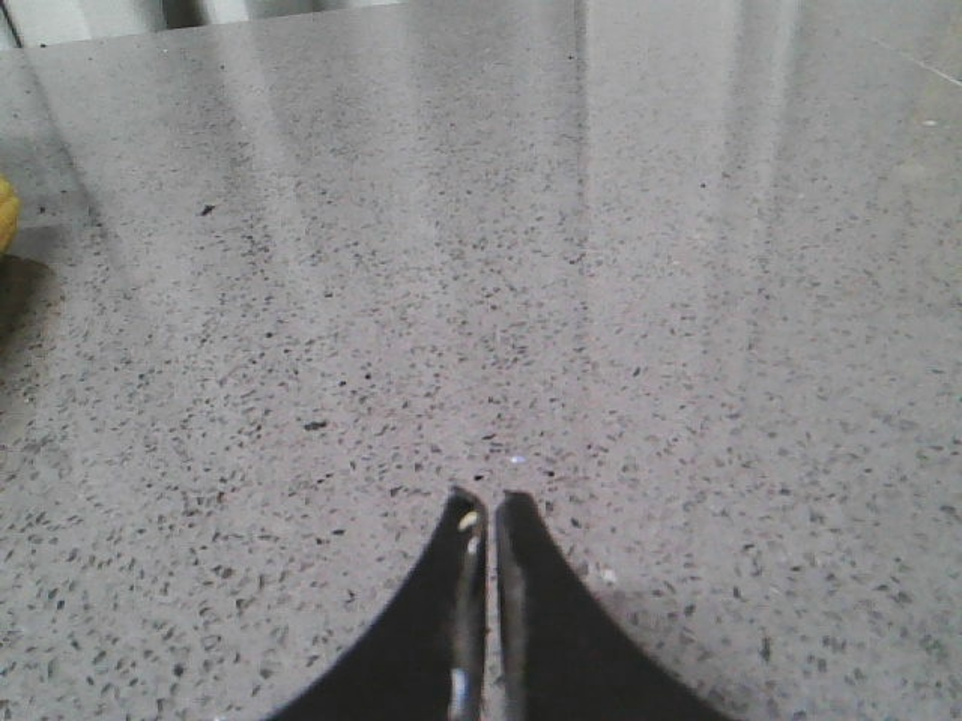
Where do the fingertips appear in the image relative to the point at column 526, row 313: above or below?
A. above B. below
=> B
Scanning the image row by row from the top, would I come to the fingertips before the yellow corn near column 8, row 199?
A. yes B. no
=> B
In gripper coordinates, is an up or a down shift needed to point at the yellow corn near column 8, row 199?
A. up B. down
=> A
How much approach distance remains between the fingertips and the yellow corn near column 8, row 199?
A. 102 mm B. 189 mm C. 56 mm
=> B
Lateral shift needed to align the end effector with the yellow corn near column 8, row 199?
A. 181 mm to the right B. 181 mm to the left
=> B
